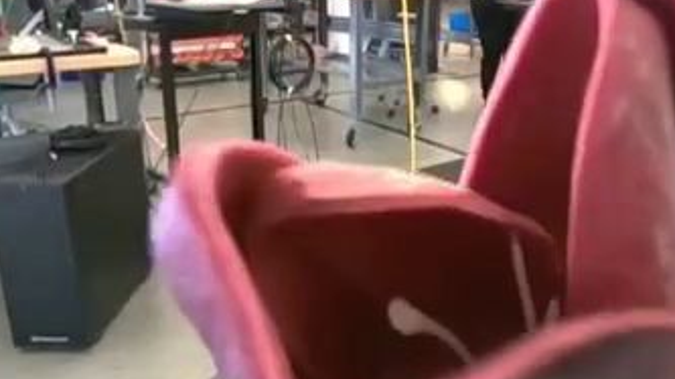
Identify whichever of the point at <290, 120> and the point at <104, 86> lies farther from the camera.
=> Looks like the point at <290, 120>.
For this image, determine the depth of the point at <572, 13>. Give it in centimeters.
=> The camera is 8 cm from the point at <572, 13>.
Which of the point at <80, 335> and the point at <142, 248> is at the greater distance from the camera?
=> the point at <142, 248>
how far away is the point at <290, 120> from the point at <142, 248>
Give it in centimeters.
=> The distance is about 212 cm.
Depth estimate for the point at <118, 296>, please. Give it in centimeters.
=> Its depth is about 231 cm.
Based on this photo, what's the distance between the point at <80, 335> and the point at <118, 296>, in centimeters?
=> ~25 cm
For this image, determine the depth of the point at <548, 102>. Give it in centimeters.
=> 9 cm.
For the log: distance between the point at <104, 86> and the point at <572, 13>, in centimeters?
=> Approximately 278 cm.
